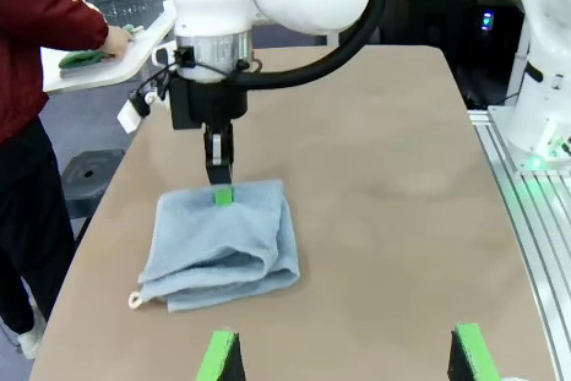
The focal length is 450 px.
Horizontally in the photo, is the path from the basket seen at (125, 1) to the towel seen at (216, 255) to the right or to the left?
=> Right.
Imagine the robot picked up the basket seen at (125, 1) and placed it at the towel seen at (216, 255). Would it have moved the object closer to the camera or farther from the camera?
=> Closer.
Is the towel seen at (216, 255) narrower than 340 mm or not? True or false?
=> True.
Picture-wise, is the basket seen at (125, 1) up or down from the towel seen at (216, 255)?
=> Up.
